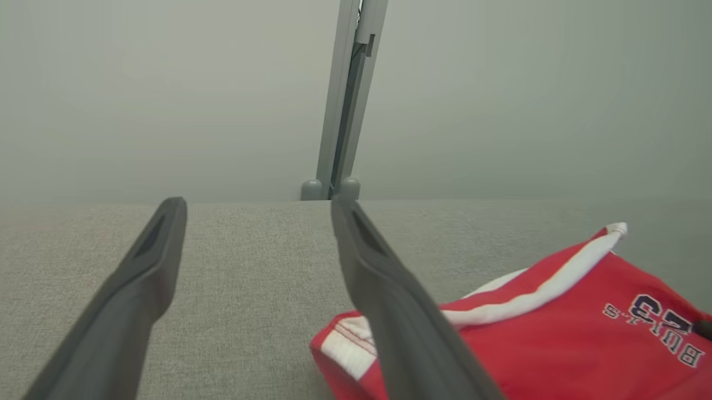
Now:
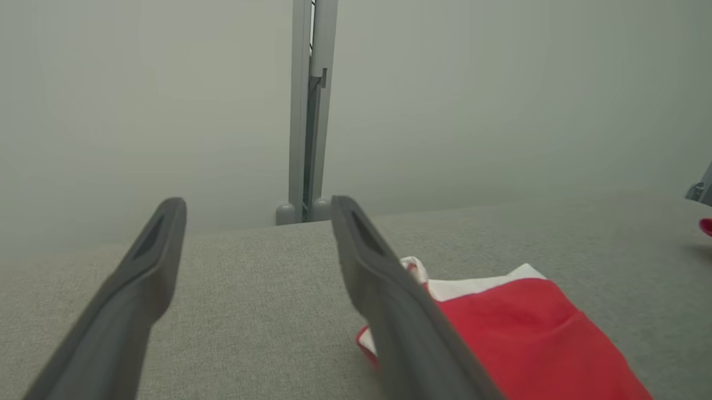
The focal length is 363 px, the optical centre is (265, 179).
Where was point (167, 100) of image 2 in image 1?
[198, 56]
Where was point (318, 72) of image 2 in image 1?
[364, 39]
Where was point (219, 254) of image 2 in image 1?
[249, 225]
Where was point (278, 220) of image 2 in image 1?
[303, 196]
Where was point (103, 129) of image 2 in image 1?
[128, 83]
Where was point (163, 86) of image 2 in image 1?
[195, 41]
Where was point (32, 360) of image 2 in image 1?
[41, 322]
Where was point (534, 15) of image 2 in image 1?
out of view
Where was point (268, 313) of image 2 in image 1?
[305, 296]
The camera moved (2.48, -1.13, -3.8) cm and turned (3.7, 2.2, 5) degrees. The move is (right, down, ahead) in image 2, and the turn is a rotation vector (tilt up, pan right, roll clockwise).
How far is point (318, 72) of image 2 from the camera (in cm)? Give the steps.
Match in image 1: (364, 39)
Lens distortion: small
Corrected for the turn = (364, 39) rotated by (-3.7, -2.2, -5) degrees = (336, 59)
Shift in x = 336 - 318 = 18 px
Pixels from centre = 336 - 265 = 71 px
Depth = (focal length * move right - pixels from centre * move ahead) / shift = (363 * 2.48 - 71 * (-3.8)) / 18 = (900.24 - (-269.8)) / 18 = 1170.04 / 18 = 65.0 cm
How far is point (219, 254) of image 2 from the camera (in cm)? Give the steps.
Match in image 1: (249, 225)
Lens distortion: small
Corrected for the turn = (249, 225) rotated by (-3.7, -2.2, -5) degrees = (240, 251)
Shift in x = 240 - 219 = 21 px
Pixels from centre = 240 - 265 = -25 px
Depth = (focal length * move right - pixels from centre * move ahead) / shift = (363 * 2.48 - (-25) * (-3.8)) / 21 = (900.24 - 95) / 21 = 805.24 / 21 = 38.3 cm
